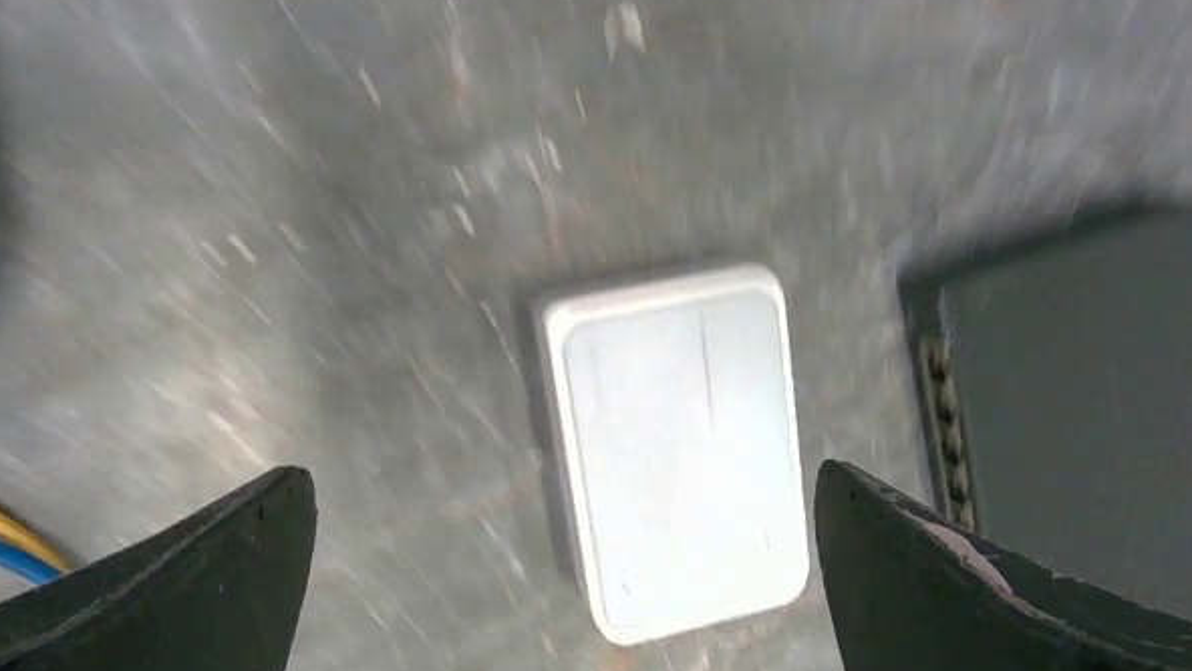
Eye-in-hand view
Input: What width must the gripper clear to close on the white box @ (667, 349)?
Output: 7.1 centimeters
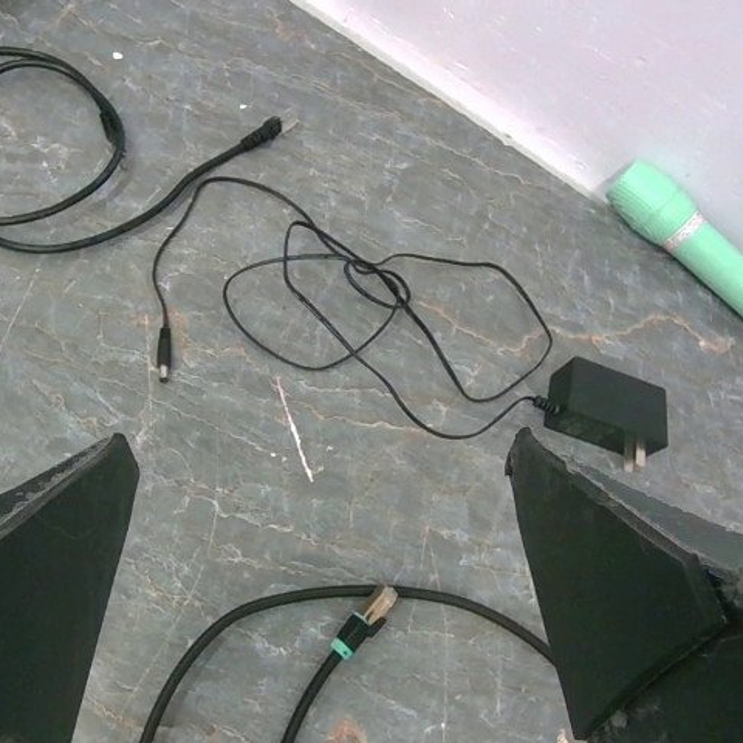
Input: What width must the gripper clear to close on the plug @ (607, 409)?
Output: 5.1 centimeters
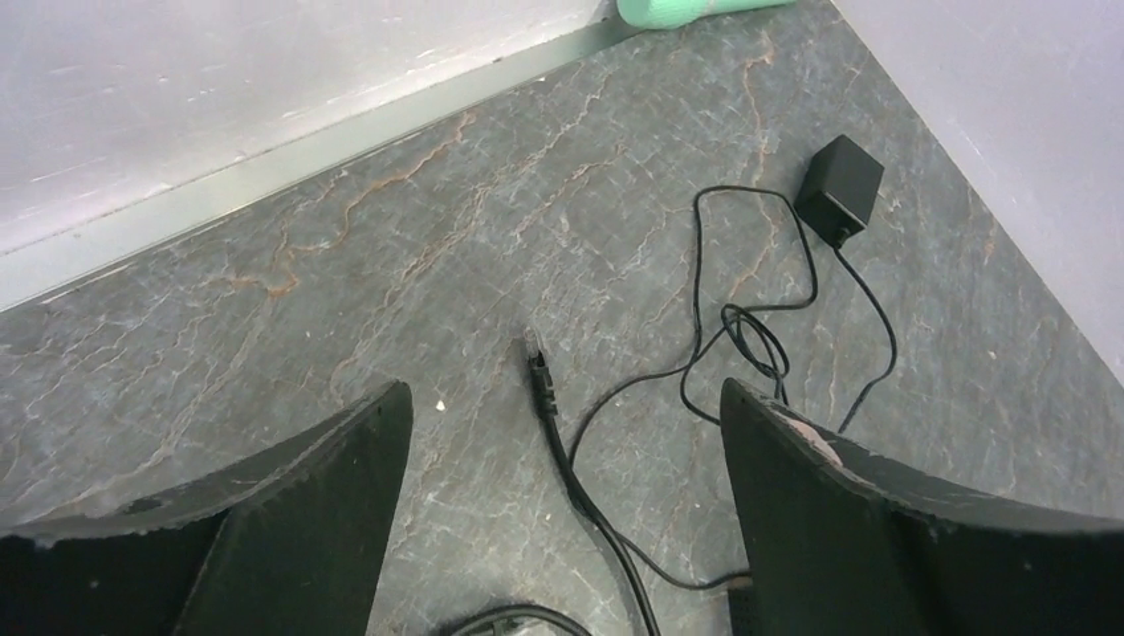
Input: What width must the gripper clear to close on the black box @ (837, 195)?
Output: 6.0 centimeters
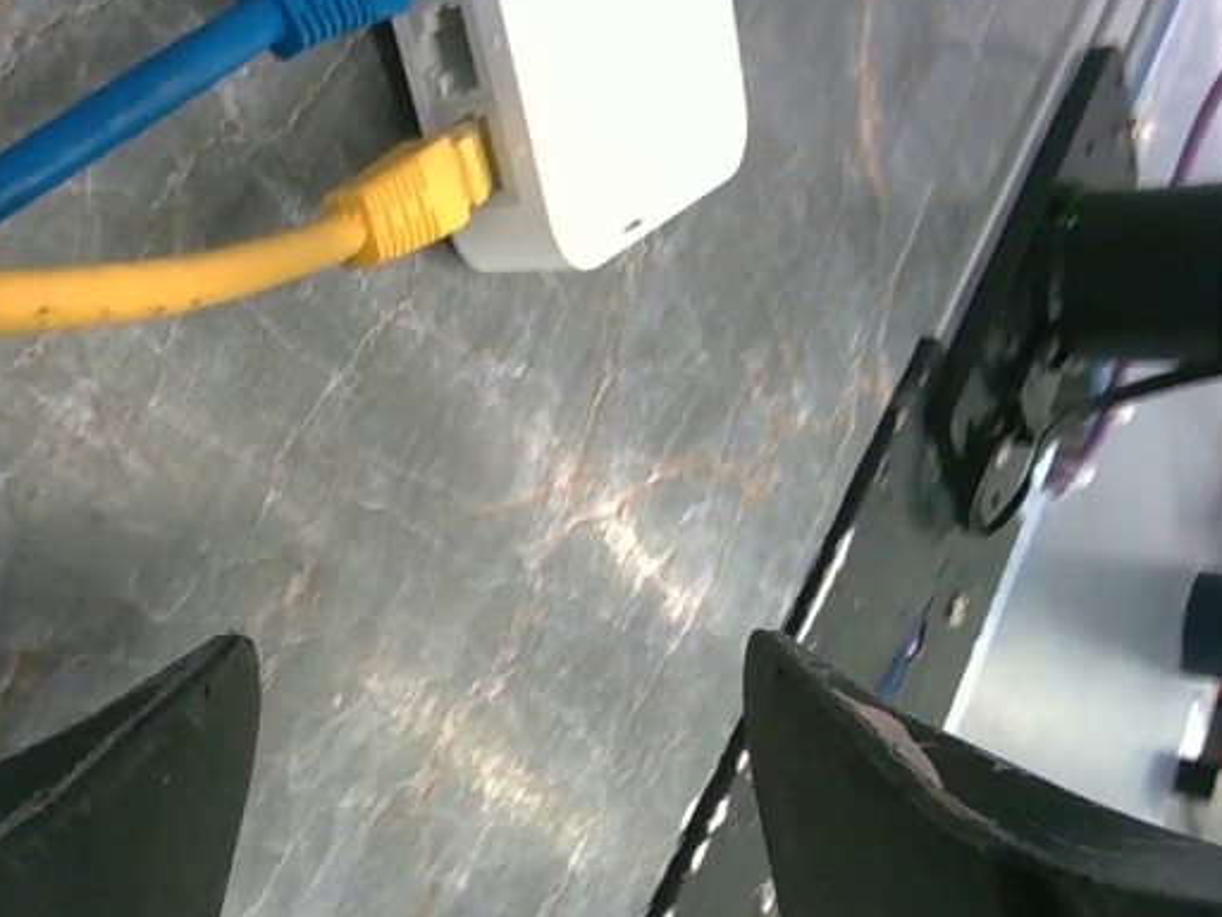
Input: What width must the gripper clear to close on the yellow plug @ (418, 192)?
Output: 1.4 centimeters
